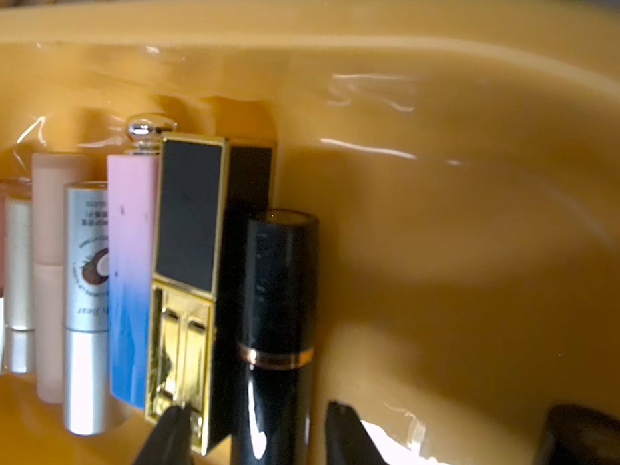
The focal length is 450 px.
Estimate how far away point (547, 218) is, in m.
0.088
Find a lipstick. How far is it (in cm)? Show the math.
Location: (279, 309)
Endpoints: (239, 382), (311, 386)
Span in the image = √((311 - 239)² + (386 - 382)²) = 72 px
Physical span ≈ 1.7 cm
Distance from the camera = focal length · physical span / span in the image = 450 · 1.7 / 72 = 10.6 cm
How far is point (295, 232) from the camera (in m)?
0.102
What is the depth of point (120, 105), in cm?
14.7
